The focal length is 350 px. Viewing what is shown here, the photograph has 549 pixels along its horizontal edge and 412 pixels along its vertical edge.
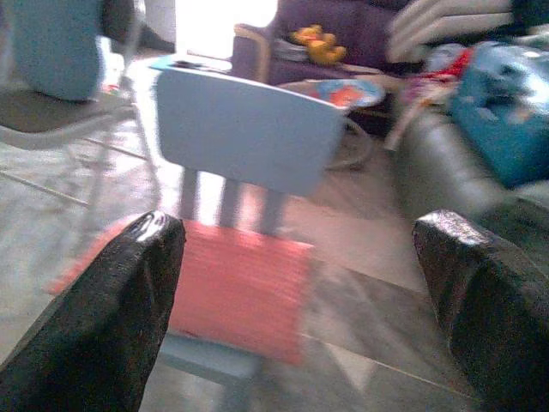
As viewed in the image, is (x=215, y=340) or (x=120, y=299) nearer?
(x=120, y=299)

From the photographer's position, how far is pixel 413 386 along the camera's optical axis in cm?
84.2

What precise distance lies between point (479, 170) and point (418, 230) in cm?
93.7

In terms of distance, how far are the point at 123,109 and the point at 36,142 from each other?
246mm

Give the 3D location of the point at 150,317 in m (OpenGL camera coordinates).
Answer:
(-0.027, -0.025, -0.076)

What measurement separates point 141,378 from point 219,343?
19.86 inches

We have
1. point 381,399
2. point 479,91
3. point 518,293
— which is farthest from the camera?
point 479,91

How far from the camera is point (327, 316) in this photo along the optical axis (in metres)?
0.97

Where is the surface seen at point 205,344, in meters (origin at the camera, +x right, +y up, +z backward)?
(-0.109, -0.225, -0.552)

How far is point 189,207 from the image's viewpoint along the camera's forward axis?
27.92 inches

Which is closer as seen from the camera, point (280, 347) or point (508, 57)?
point (280, 347)

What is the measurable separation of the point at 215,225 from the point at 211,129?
189 mm

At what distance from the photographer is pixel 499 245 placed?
0.243 ft

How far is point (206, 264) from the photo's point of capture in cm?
61.2

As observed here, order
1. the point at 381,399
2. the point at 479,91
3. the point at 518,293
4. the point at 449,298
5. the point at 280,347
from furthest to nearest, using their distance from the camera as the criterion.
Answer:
the point at 479,91 > the point at 381,399 > the point at 280,347 > the point at 449,298 > the point at 518,293

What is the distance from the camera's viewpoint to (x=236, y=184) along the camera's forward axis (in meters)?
0.68

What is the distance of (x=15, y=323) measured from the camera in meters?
0.83

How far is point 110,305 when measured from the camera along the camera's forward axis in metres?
0.06

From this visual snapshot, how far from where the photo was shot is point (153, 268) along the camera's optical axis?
0.251ft

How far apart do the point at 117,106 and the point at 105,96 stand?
0.315 feet

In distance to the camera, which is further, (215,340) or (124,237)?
(215,340)

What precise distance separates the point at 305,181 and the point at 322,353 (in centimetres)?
48.9

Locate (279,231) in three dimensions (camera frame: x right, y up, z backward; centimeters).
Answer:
(1.0, -5.7, -69.4)
